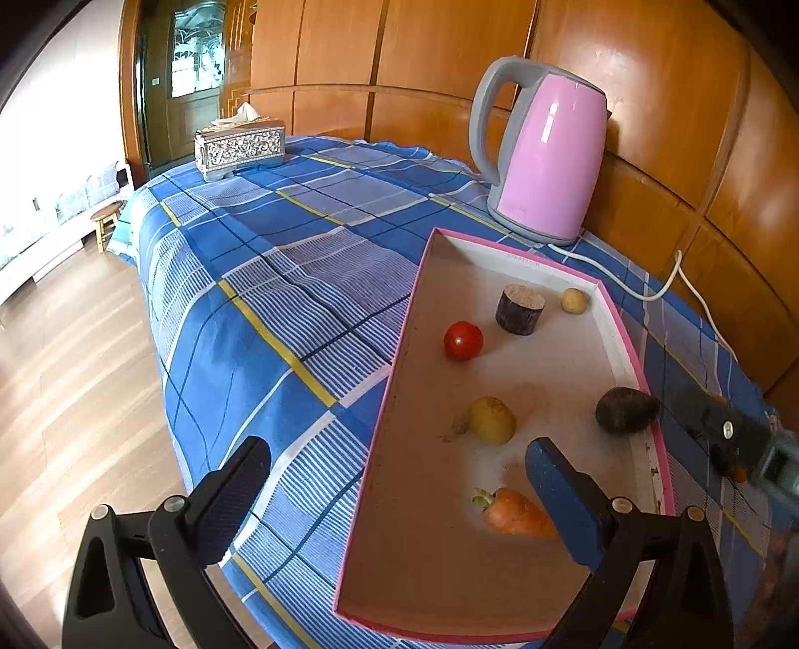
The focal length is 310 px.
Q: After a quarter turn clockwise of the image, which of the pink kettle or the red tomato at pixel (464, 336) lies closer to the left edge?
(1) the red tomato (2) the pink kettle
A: 1
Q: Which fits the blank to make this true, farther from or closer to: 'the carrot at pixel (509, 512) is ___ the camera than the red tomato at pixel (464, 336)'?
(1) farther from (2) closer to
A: 2
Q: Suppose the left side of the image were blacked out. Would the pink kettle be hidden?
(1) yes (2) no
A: 2
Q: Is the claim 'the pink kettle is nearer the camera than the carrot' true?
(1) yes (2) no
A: 2
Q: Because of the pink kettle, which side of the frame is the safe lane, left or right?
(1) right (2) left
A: 2
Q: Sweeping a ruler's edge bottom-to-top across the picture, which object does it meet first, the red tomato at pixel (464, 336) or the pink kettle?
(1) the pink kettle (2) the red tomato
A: 2
